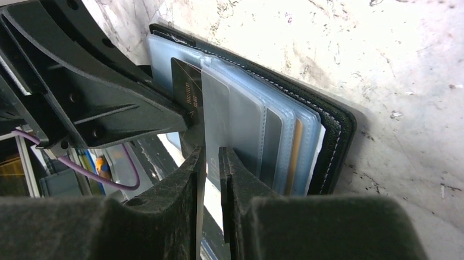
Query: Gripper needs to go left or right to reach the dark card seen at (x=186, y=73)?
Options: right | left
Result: left
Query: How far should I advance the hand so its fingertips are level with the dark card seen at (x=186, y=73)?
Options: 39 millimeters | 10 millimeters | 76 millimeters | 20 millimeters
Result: 39 millimeters
